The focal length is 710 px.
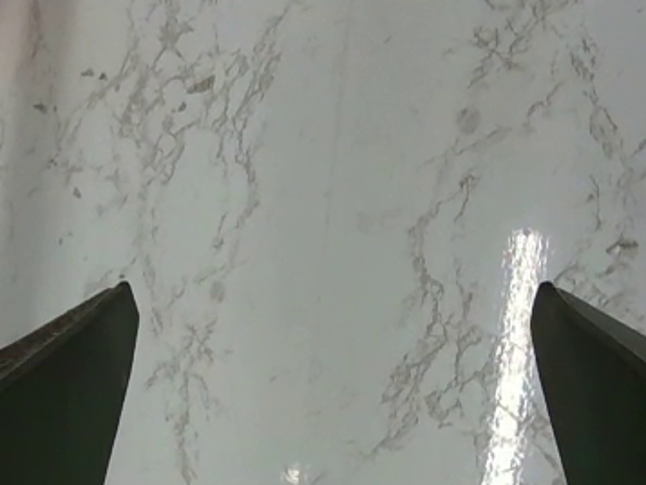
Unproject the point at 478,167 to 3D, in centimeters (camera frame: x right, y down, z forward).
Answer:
(7.6, -3.7, 34.3)

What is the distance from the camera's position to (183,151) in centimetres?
47.0

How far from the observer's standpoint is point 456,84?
351 mm

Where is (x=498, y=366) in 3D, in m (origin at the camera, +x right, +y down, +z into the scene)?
(0.083, 0.059, 0.336)

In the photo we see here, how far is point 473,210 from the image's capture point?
1.131 ft

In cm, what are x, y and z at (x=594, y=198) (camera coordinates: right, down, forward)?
(12.0, -2.0, 31.0)

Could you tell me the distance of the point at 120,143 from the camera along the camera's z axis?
0.509 meters

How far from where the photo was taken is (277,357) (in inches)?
16.45

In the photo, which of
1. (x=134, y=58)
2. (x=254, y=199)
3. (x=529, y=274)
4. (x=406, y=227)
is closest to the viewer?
(x=529, y=274)

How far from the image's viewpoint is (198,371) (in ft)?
1.501

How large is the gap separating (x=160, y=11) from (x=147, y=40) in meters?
0.022

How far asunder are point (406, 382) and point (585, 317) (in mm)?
251

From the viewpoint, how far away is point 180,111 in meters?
0.473

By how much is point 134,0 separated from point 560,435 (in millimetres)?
463

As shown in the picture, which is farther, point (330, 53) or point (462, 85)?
point (330, 53)

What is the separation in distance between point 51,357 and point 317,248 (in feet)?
0.969

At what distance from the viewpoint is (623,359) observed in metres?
0.103

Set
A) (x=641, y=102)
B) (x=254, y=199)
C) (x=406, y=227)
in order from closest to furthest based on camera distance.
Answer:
(x=641, y=102)
(x=406, y=227)
(x=254, y=199)

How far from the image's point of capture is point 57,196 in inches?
21.87

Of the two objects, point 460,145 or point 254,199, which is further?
point 254,199

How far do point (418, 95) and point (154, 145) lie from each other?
0.679 ft

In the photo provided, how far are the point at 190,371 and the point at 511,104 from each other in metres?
0.264

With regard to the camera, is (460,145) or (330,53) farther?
(330,53)
